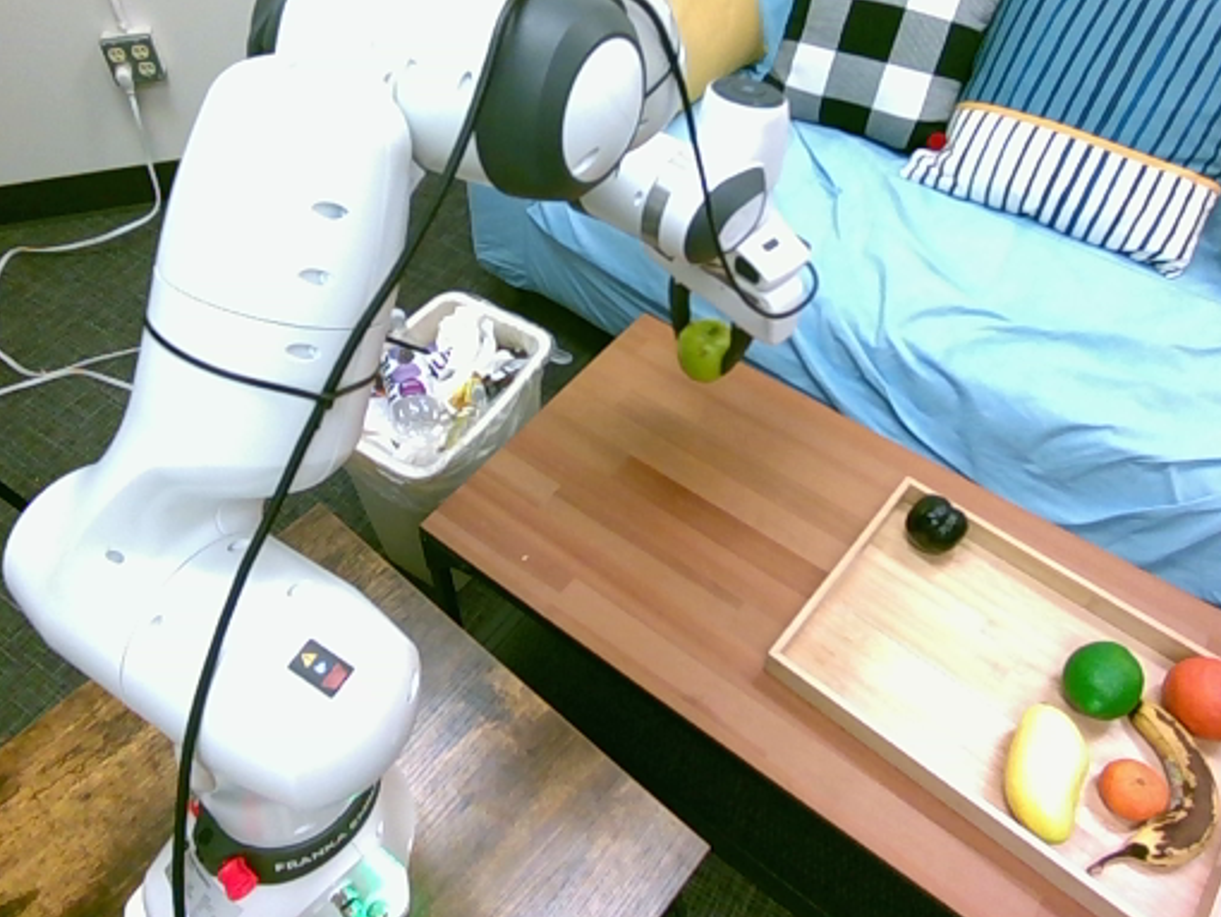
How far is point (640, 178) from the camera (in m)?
0.836
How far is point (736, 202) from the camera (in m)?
0.818
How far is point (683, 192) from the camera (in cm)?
81.7
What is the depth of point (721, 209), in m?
0.814
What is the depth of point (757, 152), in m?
0.846
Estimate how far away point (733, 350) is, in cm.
104.9
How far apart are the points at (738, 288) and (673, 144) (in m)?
0.195
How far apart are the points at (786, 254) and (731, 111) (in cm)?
16.6
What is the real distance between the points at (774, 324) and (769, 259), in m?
0.069
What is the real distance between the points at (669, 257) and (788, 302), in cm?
15.9
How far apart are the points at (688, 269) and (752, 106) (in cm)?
23.6
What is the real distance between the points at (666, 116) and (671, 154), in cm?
21.5
